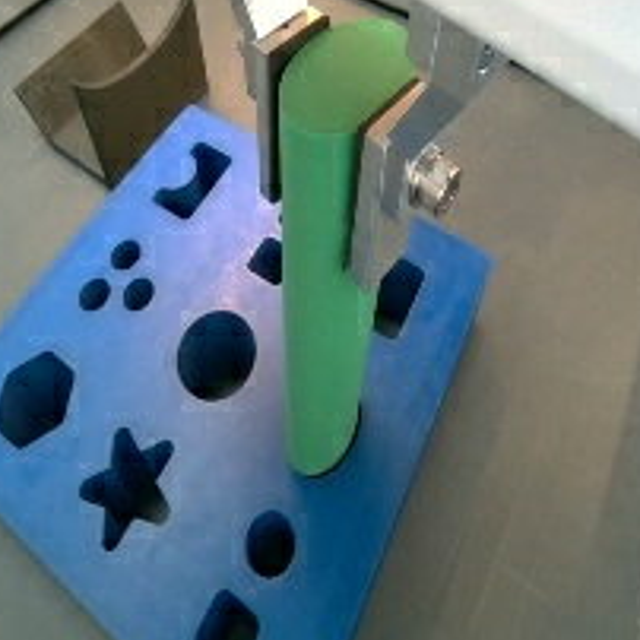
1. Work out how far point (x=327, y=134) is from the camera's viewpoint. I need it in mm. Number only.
119
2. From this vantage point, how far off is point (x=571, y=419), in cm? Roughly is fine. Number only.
30
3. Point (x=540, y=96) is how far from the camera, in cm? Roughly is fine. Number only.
44
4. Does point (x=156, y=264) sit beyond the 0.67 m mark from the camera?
No
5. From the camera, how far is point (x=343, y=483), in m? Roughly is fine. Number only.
0.23
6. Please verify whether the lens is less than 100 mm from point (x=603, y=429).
No
